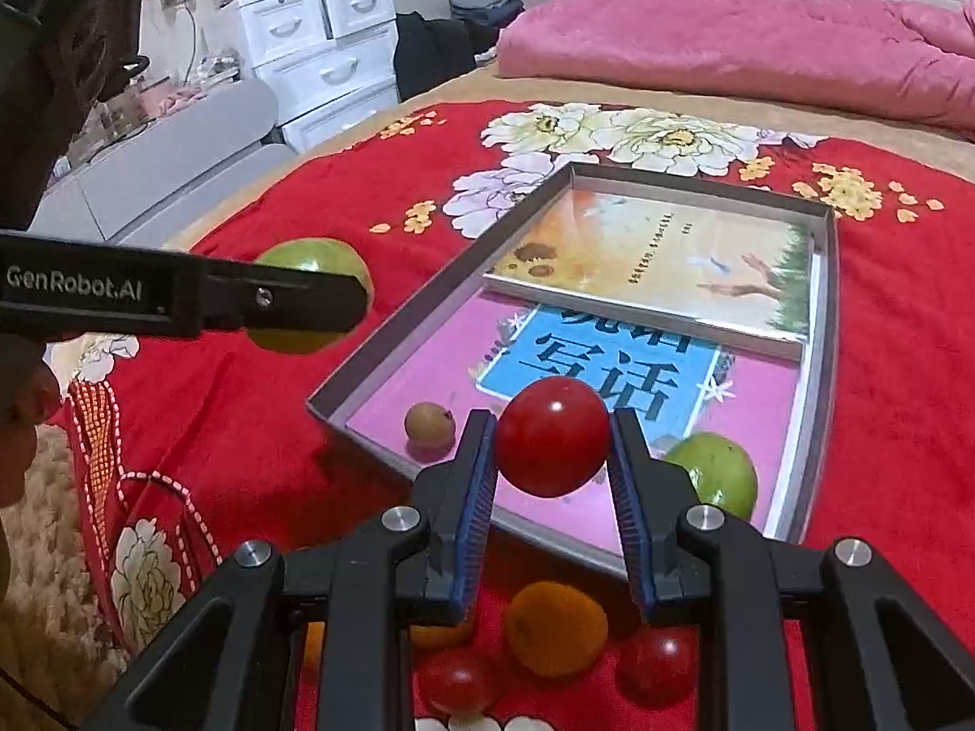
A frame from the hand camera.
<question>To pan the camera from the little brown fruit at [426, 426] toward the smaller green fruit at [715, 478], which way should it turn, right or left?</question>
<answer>Right.</answer>
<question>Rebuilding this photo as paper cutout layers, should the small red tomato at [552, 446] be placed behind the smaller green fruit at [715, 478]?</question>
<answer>No.</answer>
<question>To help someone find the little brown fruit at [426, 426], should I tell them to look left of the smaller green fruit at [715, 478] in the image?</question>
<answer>Yes.</answer>
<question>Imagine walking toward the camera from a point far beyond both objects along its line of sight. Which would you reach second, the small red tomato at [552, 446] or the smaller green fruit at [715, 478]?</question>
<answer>The small red tomato.</answer>
